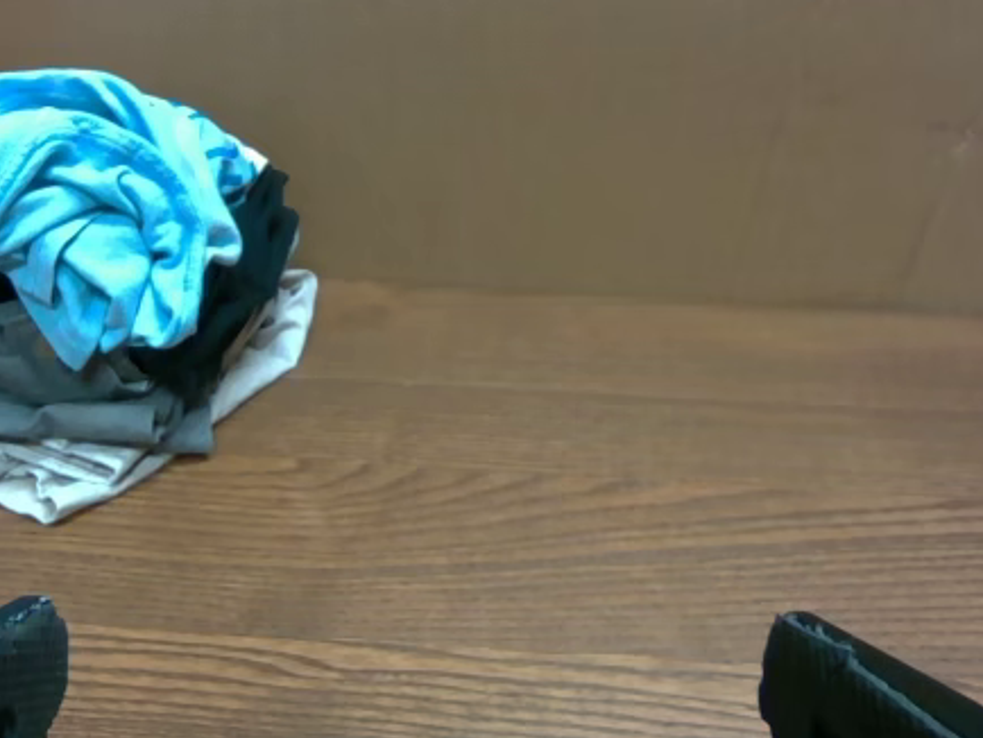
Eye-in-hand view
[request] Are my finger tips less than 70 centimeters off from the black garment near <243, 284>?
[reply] yep
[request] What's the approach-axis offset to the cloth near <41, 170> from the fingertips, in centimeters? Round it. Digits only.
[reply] 26
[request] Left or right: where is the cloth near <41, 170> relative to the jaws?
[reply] left
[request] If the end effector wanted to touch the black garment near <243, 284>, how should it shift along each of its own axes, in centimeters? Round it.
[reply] left: 10, down: 6, forward: 32
